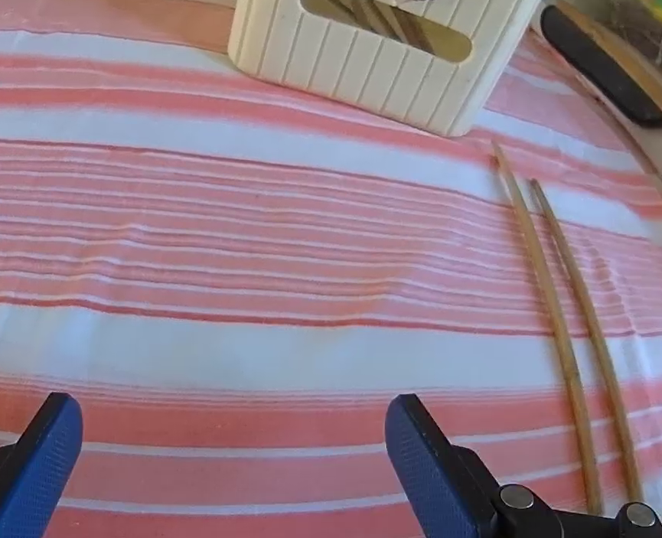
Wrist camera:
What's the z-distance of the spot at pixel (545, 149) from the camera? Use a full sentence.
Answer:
In camera coordinates, the spot at pixel (545, 149) has a depth of 325 mm.
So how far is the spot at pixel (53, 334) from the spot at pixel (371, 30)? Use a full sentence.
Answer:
The real-world distance between the spot at pixel (53, 334) and the spot at pixel (371, 30) is approximately 207 mm.
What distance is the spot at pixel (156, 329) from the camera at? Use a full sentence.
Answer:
The camera sees the spot at pixel (156, 329) at a depth of 140 mm.
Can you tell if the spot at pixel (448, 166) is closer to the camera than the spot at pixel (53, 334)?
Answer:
Nope
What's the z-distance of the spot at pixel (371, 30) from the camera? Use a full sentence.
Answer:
The spot at pixel (371, 30) lies at roughly 226 mm from the camera.
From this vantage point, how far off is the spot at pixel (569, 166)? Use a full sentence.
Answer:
As far as I can tell, the spot at pixel (569, 166) is 327 mm from the camera.
